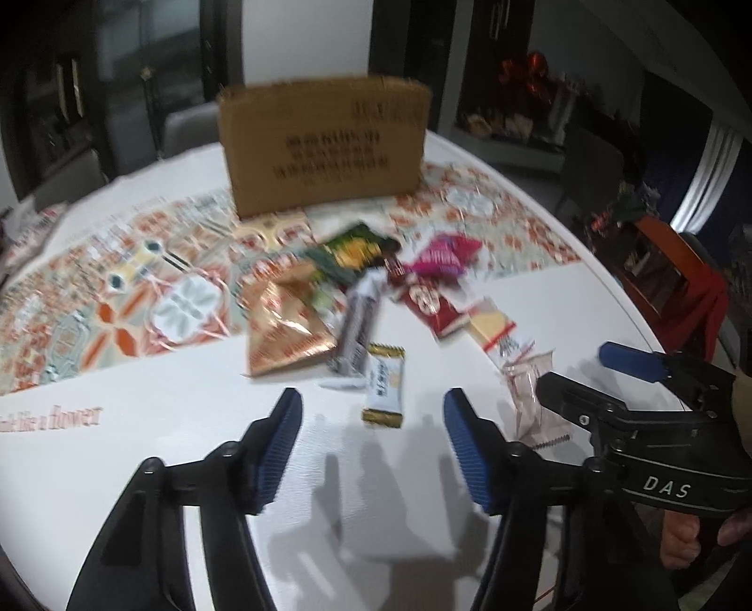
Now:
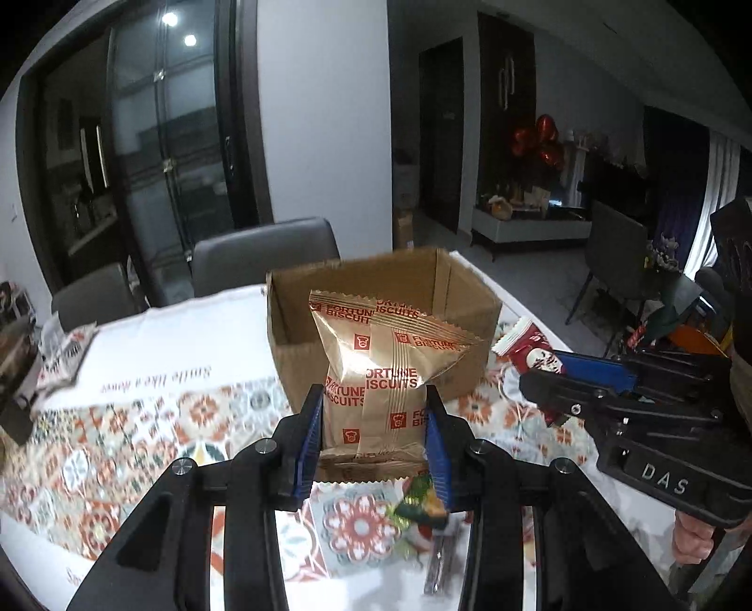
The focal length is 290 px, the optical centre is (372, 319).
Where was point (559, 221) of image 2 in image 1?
[539, 151]
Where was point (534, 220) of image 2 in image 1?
[514, 145]
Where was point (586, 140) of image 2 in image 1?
[578, 85]
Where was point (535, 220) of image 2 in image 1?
[515, 145]
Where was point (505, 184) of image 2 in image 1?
[487, 108]
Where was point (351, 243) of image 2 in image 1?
hidden
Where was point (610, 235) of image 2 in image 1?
[586, 157]
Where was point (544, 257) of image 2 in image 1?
[521, 183]
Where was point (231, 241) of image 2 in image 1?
[201, 111]
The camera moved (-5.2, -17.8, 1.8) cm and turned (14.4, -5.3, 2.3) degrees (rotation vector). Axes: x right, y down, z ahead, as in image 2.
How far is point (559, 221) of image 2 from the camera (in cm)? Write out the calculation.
Match in image 1: (539, 151)
Lens distortion: too large to triangulate
Depth by eye ≈ 222.8 cm
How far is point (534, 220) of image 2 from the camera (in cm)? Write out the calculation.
Match in image 1: (514, 145)
Lens distortion: too large to triangulate
Depth by eye ≈ 214.6 cm
